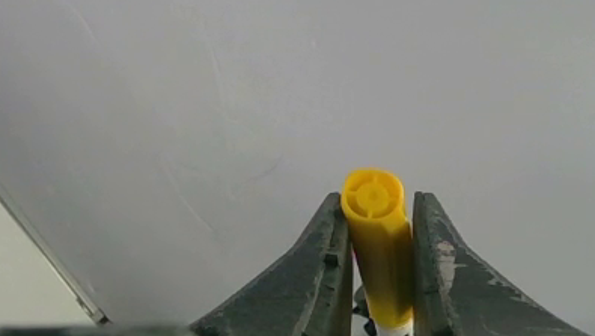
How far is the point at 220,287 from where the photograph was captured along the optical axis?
805 mm

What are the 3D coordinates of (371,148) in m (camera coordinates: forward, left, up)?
(0.722, -0.083, 0.022)

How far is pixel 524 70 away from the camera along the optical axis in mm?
665

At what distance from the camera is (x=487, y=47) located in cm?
66.7

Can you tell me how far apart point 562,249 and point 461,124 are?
185 millimetres

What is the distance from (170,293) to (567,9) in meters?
0.561

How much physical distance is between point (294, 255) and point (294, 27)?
24.38 inches

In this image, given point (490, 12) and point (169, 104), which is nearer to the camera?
point (490, 12)

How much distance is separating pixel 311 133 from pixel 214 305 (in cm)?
24.5

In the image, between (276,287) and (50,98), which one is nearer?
(276,287)

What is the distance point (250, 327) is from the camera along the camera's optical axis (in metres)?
0.079

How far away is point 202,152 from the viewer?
764 mm

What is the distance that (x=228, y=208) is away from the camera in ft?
2.545

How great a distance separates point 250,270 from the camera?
0.791 meters

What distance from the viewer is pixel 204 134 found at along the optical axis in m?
0.758

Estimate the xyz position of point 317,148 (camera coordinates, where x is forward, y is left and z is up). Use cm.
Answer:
(73.5, -2.4, 2.3)

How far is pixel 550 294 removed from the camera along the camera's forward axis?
727 millimetres

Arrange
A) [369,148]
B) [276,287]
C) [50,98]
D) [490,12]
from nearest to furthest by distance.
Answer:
[276,287] → [490,12] → [369,148] → [50,98]

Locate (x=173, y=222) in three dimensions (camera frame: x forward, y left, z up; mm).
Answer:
(794, 141, -62)

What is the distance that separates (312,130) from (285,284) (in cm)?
63.9

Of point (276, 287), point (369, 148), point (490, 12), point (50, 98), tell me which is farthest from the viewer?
point (50, 98)

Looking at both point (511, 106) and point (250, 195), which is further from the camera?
point (250, 195)
